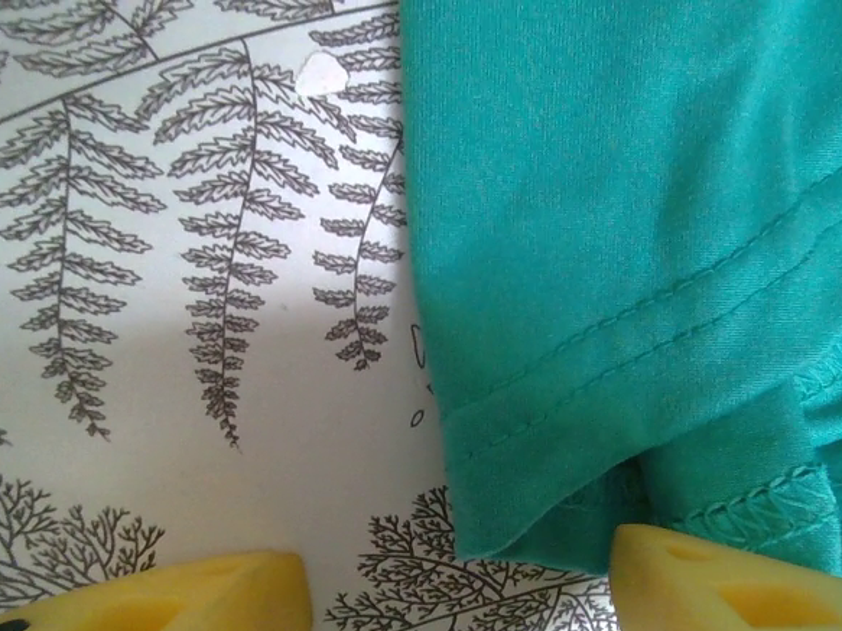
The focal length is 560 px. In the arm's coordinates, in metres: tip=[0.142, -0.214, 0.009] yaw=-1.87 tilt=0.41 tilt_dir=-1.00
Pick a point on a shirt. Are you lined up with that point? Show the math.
Shirt: pixel (623, 217)
Spot straight below the gripper: (447, 547)
Error right in the picture ≈ 0.026 m
Error up in the picture ≈ 0.055 m
Picture right, in the arm's axes = (cos(yaw), sin(yaw)) = (cos(-1.87), sin(-1.87)) = (-0.295, -0.956)
Picture up, in the arm's axes = (-sin(yaw), cos(yaw)) = (0.956, -0.295)
Move = error right · picture right + error up · picture up = 0.026 · (-0.295, -0.956) + 0.055 · (0.956, -0.295) = (0.045, -0.041) m
Goal = tip + move = (0.142, -0.214) + (0.045, -0.041) = (0.187, -0.255) m
Length of the move = √(0.045² + (-0.041)²) = 0.061 m
Lined up (within 0.02 m)? 0.061 ≥ 0.02, so no
